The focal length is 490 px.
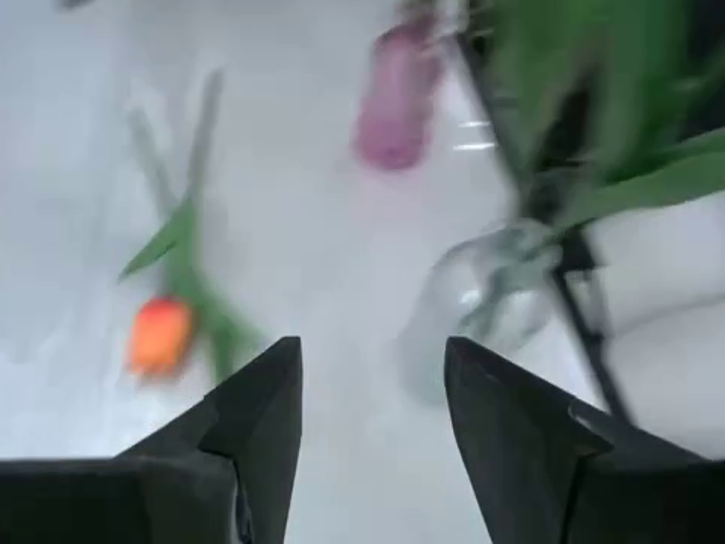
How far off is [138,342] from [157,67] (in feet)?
1.060

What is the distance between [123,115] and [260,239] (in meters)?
0.189

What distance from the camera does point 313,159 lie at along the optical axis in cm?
43.3

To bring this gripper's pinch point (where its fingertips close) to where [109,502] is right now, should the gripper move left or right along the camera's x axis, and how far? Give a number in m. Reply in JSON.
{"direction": "left", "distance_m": 0.021}

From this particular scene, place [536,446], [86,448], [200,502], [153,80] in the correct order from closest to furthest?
1. [200,502]
2. [536,446]
3. [86,448]
4. [153,80]

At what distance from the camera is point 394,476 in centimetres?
28.9

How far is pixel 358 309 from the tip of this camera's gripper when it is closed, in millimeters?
242

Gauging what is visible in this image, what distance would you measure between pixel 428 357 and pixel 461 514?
99 mm

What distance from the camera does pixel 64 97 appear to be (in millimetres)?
429

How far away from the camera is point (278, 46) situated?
52.6cm

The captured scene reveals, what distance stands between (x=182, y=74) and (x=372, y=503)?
0.424 m

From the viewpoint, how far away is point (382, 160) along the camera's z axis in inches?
17.17

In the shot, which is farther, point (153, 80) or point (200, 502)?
point (153, 80)

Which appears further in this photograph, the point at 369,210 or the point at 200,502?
the point at 369,210

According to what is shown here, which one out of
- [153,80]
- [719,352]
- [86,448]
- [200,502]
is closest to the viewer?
[200,502]

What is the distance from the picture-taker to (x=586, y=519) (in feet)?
0.194

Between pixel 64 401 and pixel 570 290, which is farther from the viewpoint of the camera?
pixel 570 290

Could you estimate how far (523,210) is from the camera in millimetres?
432

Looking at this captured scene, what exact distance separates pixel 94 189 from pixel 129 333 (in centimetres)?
13.7

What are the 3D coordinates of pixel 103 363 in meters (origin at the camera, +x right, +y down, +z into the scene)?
(-0.164, 0.058, 0.297)

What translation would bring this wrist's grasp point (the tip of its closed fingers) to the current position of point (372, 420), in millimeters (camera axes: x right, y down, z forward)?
(3, 73, 196)

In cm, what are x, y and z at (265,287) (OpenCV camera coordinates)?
(-7.1, 1.1, 34.9)

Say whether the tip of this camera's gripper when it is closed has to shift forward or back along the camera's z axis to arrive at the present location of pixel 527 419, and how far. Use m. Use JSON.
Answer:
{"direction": "back", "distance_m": 0.039}

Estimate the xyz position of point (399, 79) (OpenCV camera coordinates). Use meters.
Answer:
(0.028, -0.150, 0.384)

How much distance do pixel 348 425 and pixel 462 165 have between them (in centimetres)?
26.9

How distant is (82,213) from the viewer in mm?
360

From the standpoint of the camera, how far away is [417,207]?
41.9 centimetres
